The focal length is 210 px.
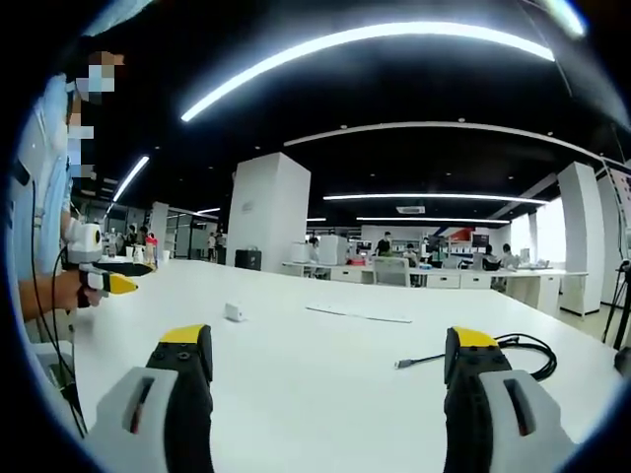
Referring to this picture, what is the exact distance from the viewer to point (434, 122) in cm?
219.5

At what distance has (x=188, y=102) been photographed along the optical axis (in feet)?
6.15

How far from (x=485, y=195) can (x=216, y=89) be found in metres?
5.64

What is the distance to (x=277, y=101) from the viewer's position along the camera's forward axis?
220.5 centimetres

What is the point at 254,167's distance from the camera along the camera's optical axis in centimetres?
353.9

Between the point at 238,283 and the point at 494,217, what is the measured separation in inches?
258.54

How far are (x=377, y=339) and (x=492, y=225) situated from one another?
21.222ft

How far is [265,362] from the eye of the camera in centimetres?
25.1

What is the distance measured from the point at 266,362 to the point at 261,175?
361.8cm

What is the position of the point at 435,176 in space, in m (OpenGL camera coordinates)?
(2.314, 1.364, -3.890)

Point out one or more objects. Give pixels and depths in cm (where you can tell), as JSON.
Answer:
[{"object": "strip", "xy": [357, 315], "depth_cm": 52.1}, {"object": "table", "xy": [315, 365], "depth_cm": 25.9}, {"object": "black Type-C cable", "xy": [513, 342]}]

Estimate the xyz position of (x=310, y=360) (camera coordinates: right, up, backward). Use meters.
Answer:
(-0.025, -0.178, -0.273)

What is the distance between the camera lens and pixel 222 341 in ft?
0.95

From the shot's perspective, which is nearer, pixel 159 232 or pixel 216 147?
pixel 216 147

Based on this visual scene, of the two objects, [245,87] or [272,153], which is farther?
[272,153]

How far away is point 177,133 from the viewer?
2515 mm

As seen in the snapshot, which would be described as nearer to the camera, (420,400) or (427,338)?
(420,400)

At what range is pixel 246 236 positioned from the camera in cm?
339.9
